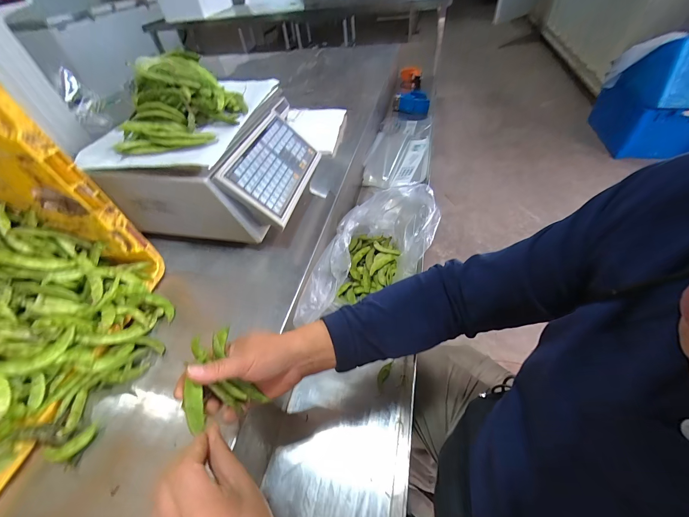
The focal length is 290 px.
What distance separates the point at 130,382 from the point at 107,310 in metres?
0.12

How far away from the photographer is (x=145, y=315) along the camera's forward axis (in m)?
0.49

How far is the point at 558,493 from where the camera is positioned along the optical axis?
224 mm

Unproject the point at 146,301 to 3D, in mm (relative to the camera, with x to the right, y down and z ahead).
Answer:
(-334, 72, 491)

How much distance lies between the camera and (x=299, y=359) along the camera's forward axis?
0.35 meters

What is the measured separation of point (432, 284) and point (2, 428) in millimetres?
587

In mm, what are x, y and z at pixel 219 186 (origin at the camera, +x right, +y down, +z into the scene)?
(-211, -122, 493)

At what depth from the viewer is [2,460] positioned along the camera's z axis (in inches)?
13.35

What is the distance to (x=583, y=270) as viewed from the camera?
0.840 ft

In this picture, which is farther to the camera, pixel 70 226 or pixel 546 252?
pixel 70 226

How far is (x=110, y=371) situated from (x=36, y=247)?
221 mm

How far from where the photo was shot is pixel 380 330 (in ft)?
1.24

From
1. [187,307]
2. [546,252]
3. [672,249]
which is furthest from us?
[187,307]

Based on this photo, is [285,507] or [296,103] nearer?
[285,507]

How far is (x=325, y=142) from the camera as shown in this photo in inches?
47.90

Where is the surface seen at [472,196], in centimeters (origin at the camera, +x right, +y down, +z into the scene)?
(76.8, -37.1, 174.1)

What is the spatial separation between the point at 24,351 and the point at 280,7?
7.917ft

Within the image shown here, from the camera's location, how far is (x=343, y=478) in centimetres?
45.6

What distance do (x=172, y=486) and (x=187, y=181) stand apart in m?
0.43

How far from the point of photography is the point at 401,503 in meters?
0.43

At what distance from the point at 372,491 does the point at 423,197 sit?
54.3 centimetres

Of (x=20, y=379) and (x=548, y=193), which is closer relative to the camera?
(x=20, y=379)

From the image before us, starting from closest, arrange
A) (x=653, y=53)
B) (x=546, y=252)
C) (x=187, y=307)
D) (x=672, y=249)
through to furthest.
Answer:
(x=672, y=249), (x=546, y=252), (x=187, y=307), (x=653, y=53)
